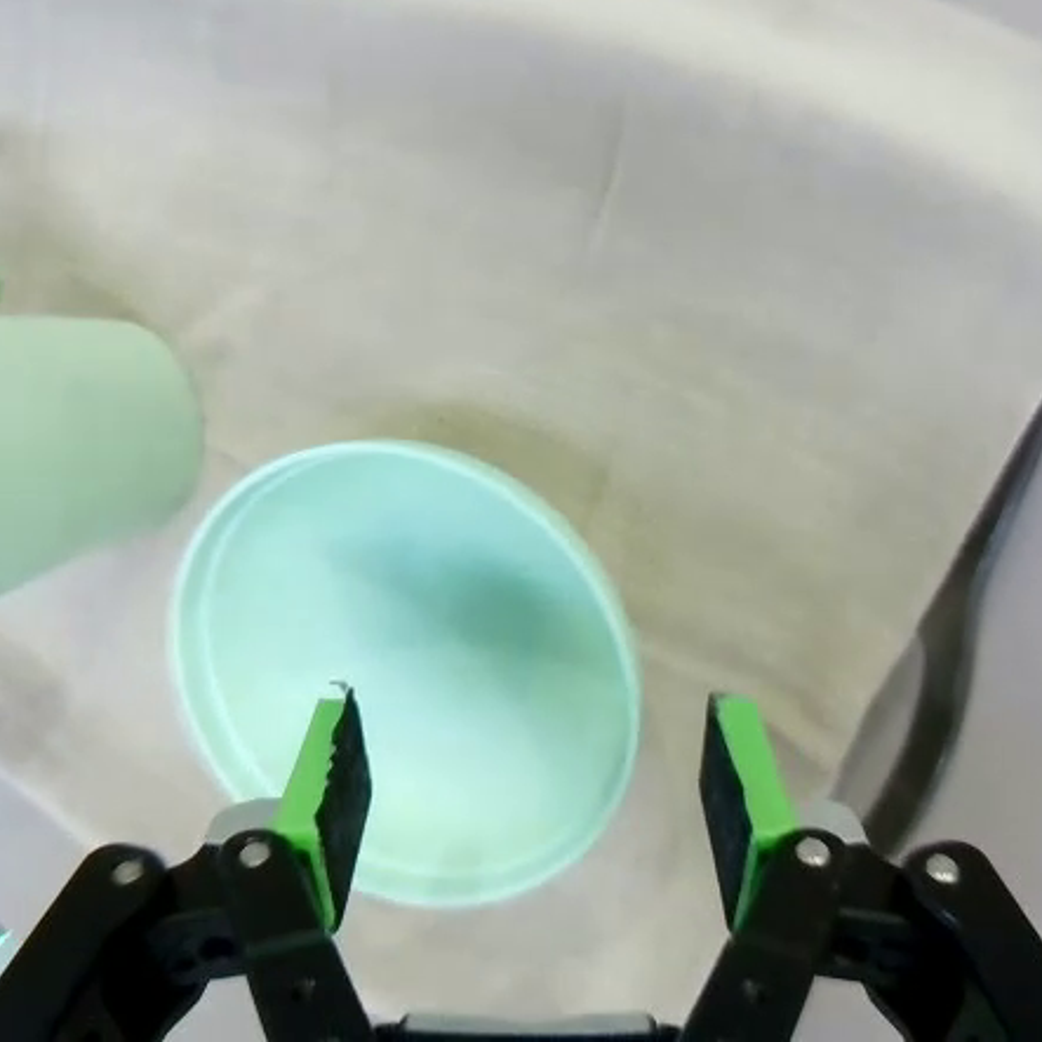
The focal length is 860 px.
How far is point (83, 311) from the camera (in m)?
0.251
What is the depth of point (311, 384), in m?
0.233
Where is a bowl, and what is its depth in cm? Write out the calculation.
Location: (408, 666)
Edges: (205, 517), (612, 813)
Size in pixels = sqrt((612 - 205)^2 + (813 - 517)^2) = 503 px
Physical size: about 11.6 cm
Distance = focal length * physical size / size in pixels = 860 * 11.6 / 503 = 19.8 cm
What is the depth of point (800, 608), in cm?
20.2
